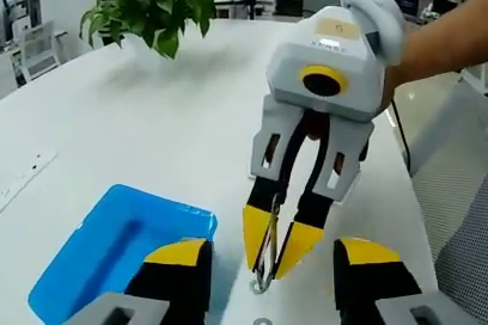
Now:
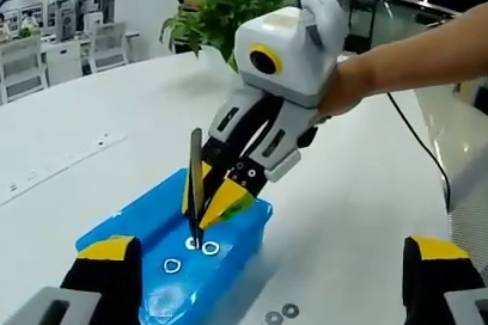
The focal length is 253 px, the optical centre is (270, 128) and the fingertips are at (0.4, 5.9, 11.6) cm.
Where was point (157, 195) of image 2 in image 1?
[105, 207]
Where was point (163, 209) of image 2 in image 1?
[114, 221]
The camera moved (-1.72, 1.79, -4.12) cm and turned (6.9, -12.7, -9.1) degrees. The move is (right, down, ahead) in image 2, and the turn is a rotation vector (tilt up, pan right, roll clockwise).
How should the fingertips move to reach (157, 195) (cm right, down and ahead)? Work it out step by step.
In image 1: (105, 207)
Lens distortion: too large to triangulate
Estimated depth ≈ 25.0 cm
Right of the camera ≈ -12.4 cm
Down from the camera ≈ 7.4 cm
From the fingertips = (right, down, depth) - fingertips = (-12.4, 7.4, 25.0) - (0.4, 5.9, 11.6) = (-12.8, 1.5, 13.4) cm
Between the fingers? no
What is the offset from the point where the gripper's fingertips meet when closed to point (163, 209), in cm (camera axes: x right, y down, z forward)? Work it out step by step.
In image 1: (114, 221)
Lens distortion: too large to triangulate
Estimated depth ≈ 26.1 cm
Right of the camera ≈ -12.3 cm
Down from the camera ≈ 9.4 cm
From the fingertips = (right, down, depth) - fingertips = (-12.3, 9.4, 26.1) - (0.4, 5.9, 11.6) = (-12.7, 3.5, 14.5) cm
Between the fingers? no
